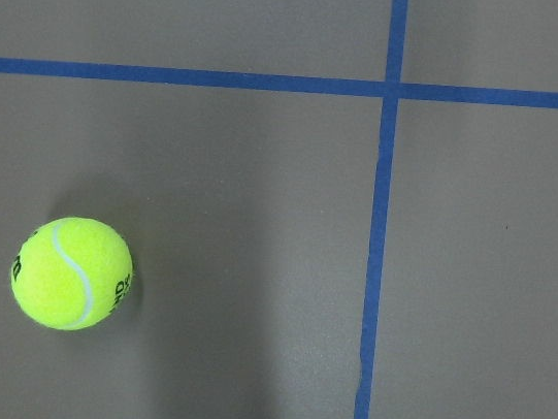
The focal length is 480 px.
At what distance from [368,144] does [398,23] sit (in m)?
0.080

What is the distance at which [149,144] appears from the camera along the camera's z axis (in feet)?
1.064

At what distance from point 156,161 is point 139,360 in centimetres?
14.3

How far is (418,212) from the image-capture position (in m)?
0.317

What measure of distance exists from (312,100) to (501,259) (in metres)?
0.166

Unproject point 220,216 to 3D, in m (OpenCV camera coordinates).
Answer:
(-0.040, 0.005, 0.327)

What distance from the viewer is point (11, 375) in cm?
35.3

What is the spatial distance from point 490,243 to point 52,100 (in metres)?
0.312

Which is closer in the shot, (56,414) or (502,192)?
(502,192)

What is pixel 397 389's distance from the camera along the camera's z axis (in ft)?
1.095

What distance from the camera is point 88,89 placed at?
32.3 centimetres

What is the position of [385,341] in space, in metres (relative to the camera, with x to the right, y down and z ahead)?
(0.073, 0.091, 0.330)

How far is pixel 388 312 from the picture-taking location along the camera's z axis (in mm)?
327

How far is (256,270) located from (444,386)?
15.3 cm

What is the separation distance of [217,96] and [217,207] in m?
0.075

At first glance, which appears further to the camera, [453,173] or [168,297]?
[168,297]

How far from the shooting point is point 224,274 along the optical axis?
0.332 meters

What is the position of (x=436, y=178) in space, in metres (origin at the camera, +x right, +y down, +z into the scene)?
(0.105, -0.021, 0.313)

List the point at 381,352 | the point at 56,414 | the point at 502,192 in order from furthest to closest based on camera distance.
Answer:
the point at 56,414 → the point at 381,352 → the point at 502,192

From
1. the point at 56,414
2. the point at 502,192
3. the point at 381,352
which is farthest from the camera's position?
the point at 56,414

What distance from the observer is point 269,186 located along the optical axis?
1.057 feet

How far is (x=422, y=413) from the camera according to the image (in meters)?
0.335
